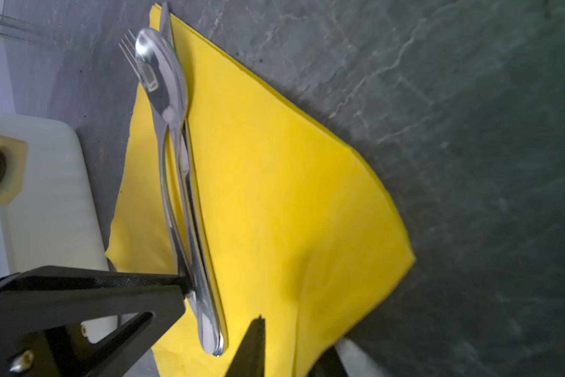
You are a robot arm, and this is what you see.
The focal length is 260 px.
What would it take, sideways and vertically, for the arm to point at the napkin at (292, 203)?
Answer:
Translate 0.004 m to the right and 0.035 m up.
How far to the side of the end effector does the white oblong tray at (48, 187) lie?
Answer:
Maybe 0.212 m to the left.
How far must you still advance to be level with the white oblong tray at (48, 187)?
Answer:
0.147 m from the fingertips.
